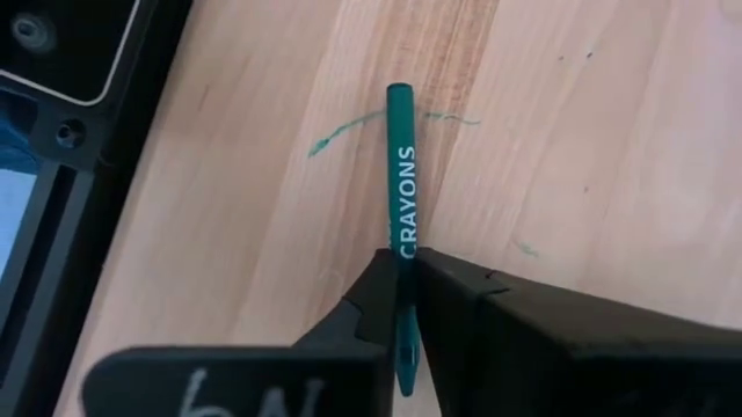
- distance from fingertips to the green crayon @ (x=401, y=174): 0.029 m
